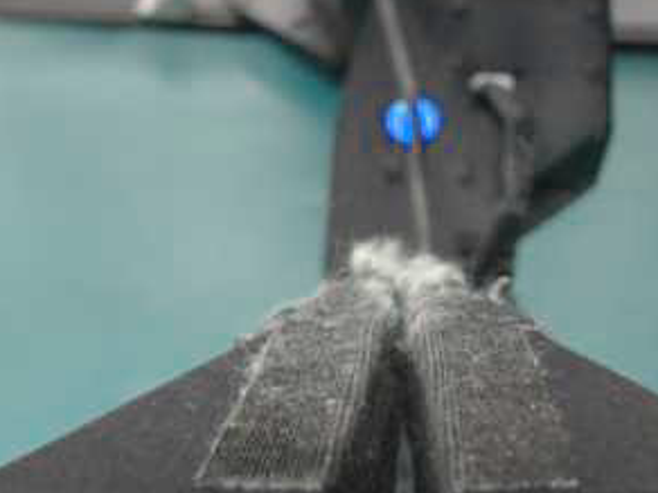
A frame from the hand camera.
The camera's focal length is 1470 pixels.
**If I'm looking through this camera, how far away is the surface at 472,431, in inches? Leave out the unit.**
4.0

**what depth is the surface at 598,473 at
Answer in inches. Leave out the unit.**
3.8

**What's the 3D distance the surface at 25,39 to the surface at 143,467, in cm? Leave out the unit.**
50.5

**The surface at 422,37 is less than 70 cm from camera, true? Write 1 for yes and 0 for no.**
1

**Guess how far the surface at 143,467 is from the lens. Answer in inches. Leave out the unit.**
4.0

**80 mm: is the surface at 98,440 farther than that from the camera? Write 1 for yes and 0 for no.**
1

